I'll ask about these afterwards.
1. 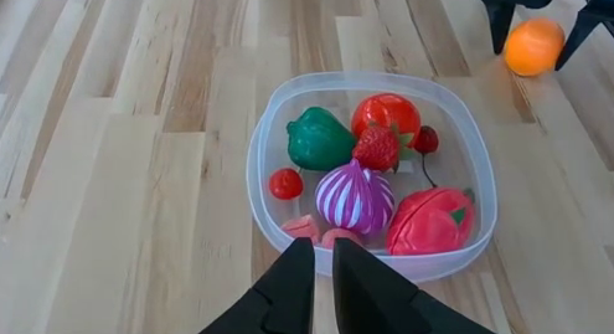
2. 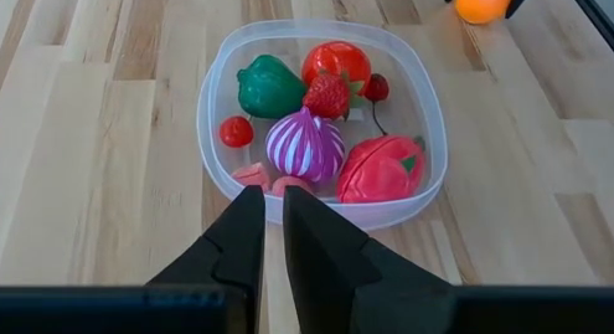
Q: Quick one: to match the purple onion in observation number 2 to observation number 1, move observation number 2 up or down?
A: down
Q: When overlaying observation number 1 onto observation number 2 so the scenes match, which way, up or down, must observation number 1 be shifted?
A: up
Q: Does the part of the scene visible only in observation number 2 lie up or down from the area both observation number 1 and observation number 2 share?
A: down
